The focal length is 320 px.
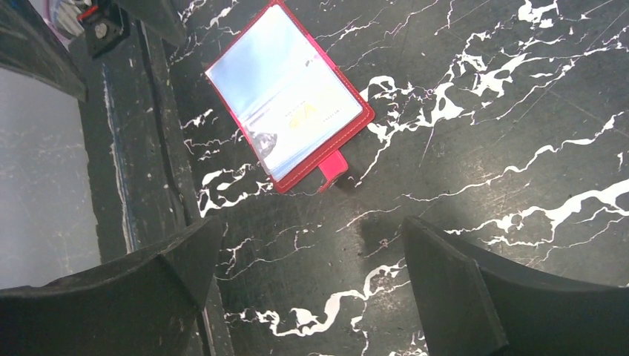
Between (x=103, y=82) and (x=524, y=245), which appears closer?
(x=524, y=245)

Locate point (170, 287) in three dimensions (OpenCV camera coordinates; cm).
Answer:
(-4.5, 3.3, 9.9)

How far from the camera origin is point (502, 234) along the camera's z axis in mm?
211

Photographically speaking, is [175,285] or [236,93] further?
[236,93]

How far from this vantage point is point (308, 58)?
27.9 centimetres

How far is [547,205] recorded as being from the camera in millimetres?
203

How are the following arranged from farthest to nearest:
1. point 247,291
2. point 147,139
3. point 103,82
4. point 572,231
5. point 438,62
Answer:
1. point 103,82
2. point 147,139
3. point 247,291
4. point 438,62
5. point 572,231

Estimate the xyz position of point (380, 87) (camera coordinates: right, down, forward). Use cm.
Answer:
(5.2, -7.5, 25.6)

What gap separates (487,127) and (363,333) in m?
0.174

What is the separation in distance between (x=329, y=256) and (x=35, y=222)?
0.428 metres

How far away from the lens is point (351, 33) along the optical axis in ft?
0.892

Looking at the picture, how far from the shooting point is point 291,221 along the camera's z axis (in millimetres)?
275

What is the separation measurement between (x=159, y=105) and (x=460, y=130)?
1.036 ft

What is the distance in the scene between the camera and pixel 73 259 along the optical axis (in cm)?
39.0

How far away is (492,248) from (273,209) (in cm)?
17.2

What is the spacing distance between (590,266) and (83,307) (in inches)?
9.77

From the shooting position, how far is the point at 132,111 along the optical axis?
380 mm

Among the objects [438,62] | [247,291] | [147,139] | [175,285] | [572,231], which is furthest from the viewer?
[147,139]

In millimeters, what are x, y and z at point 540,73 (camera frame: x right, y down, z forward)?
(150, -72, 212)

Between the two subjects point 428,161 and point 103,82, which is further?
point 103,82

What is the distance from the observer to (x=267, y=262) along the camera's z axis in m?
0.280

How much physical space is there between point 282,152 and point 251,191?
5.0 cm

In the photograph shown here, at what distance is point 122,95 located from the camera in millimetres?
390
